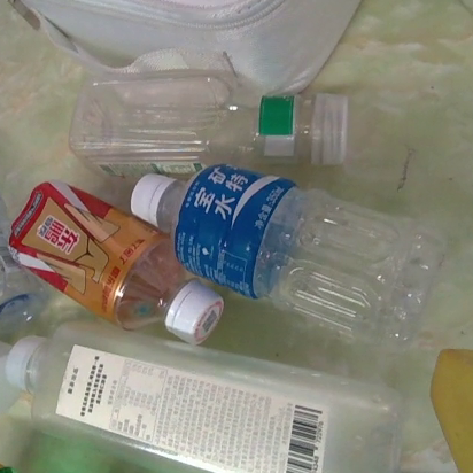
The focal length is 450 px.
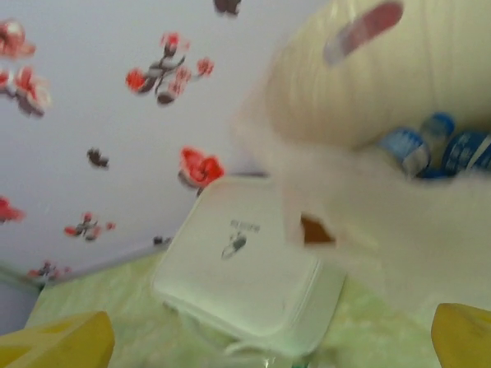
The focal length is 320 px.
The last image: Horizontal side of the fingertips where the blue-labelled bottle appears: right
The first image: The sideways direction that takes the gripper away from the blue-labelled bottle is left.
